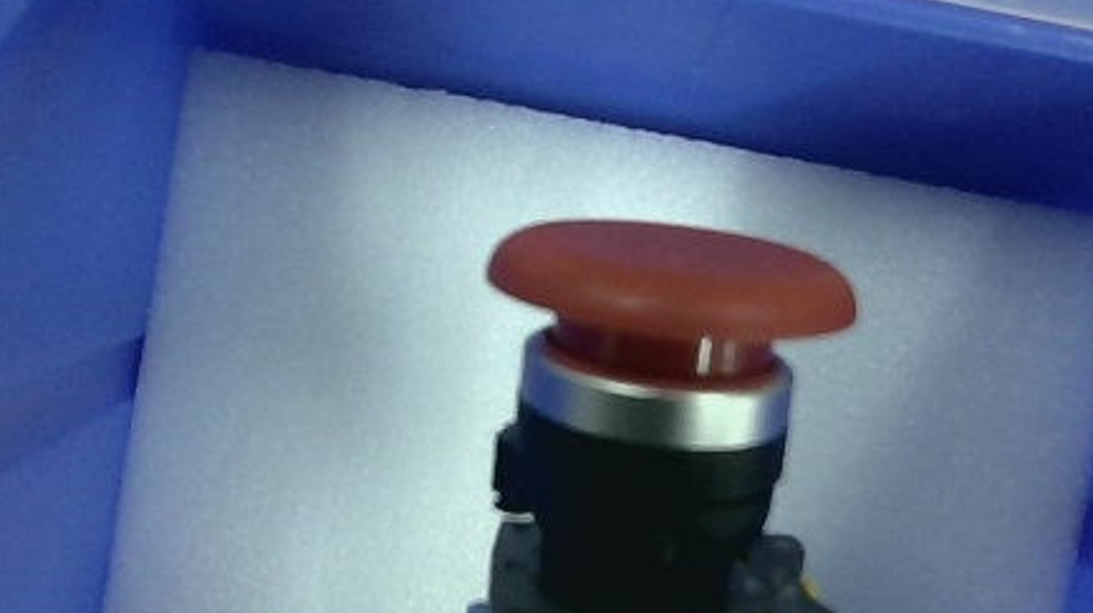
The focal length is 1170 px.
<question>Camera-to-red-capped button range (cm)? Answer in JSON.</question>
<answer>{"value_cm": 12.7}</answer>
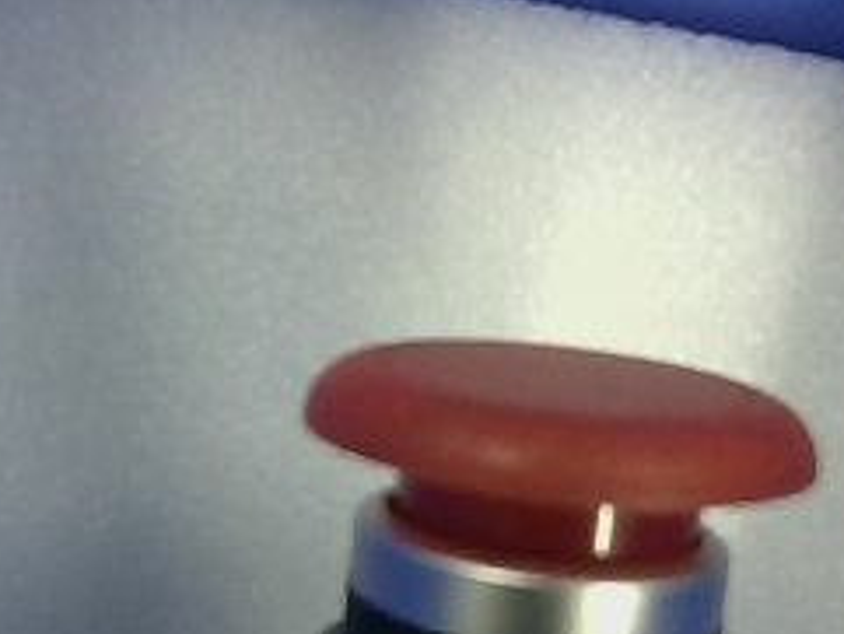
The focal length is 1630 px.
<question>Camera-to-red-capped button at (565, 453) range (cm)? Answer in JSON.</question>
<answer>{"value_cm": 12.2}</answer>
